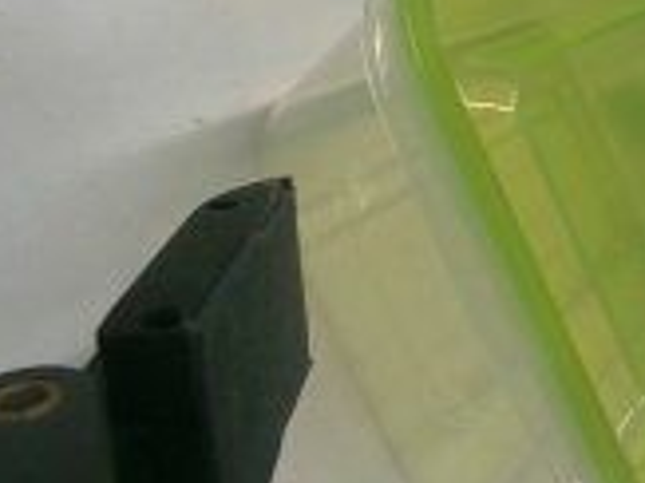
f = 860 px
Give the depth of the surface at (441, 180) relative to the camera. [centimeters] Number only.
10
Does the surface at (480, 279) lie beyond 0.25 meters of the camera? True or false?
False.
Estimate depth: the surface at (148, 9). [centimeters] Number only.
15
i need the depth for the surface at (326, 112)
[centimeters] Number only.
15
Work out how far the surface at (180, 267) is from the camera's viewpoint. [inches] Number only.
3
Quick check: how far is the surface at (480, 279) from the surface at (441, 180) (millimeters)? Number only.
13
